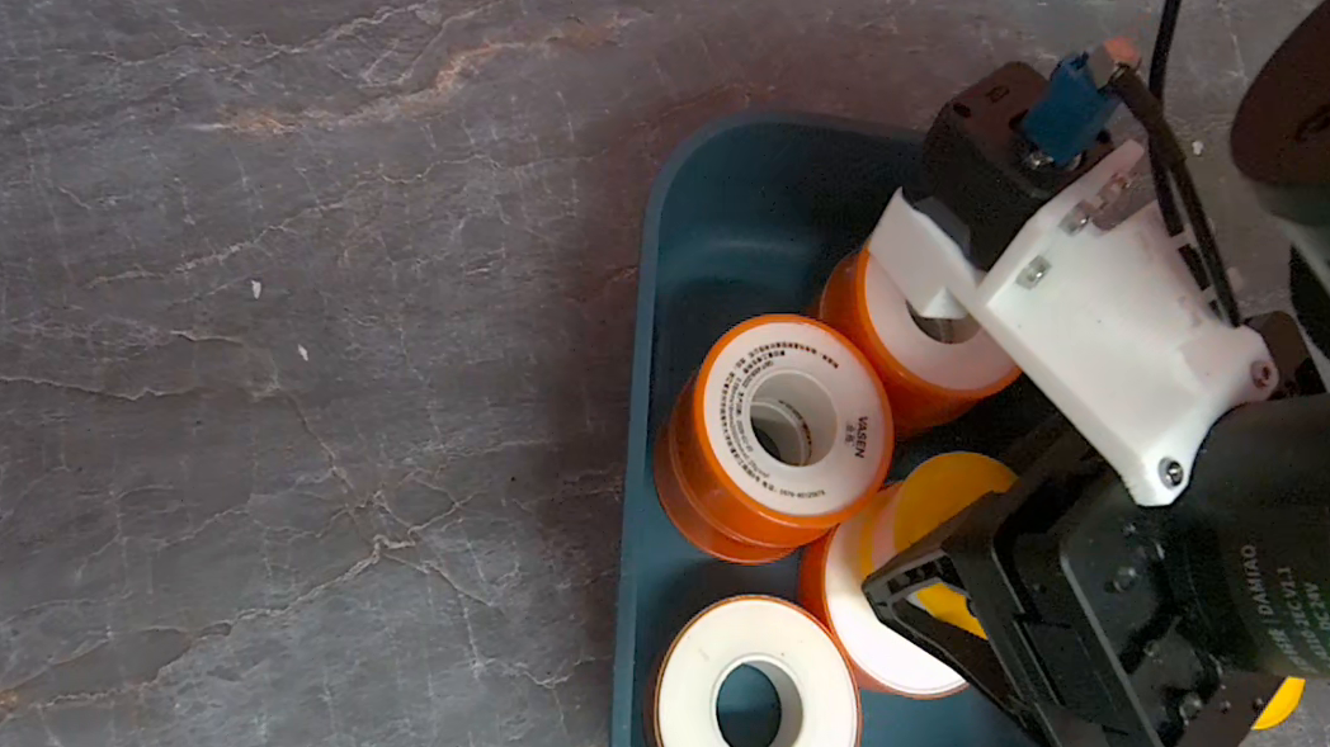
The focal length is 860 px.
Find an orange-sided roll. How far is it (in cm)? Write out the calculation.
Location: (937, 374)
Endpoints: (857, 251), (965, 411)
Size in the image = √((965 − 857)² + (411 − 251)²) = 193 px
Physical size ≈ 6.4 cm
Depth = focal length × physical size / size in the image = 860 × 6.4 / 193 = 28.5 cm
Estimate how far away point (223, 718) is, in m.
0.283
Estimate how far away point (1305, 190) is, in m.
0.111
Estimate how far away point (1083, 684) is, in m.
0.196
